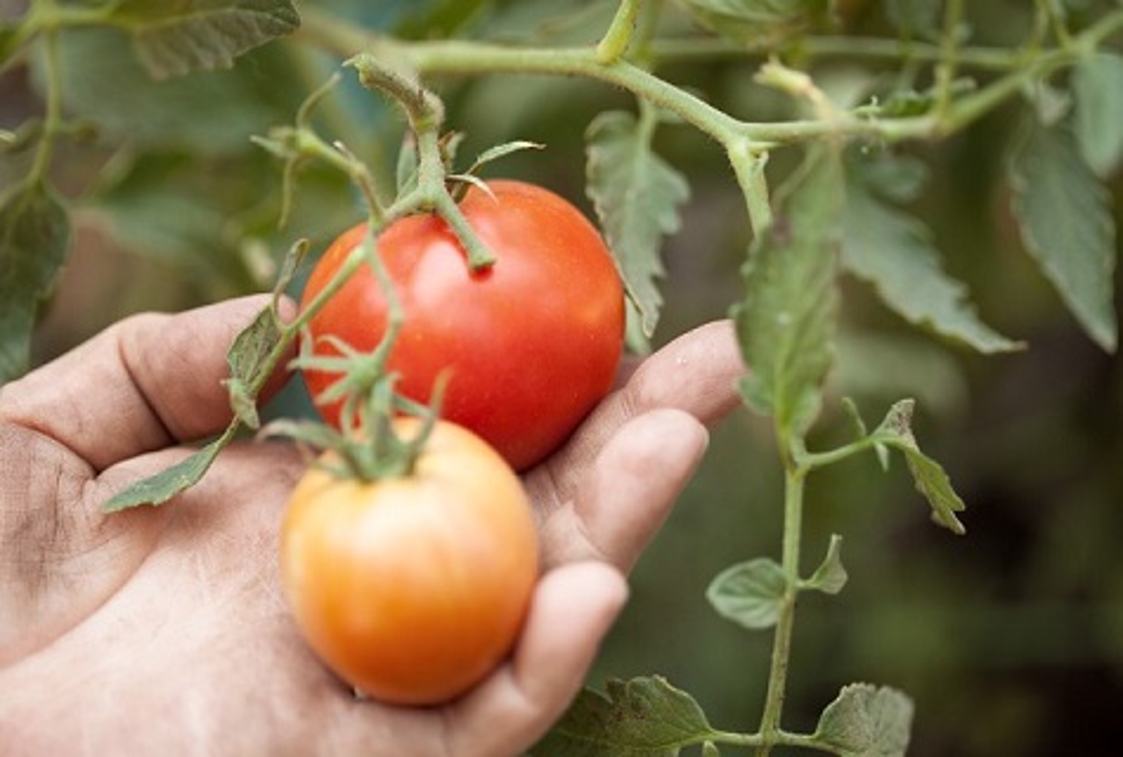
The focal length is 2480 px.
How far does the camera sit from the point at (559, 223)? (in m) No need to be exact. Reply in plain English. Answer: Around 0.54 m.
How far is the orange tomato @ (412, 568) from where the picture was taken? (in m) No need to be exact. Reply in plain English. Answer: The orange tomato @ (412, 568) sits about 0.47 m away.
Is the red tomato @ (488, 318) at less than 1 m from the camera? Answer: Yep
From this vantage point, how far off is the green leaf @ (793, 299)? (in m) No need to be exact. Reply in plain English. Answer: It's 0.47 m away.
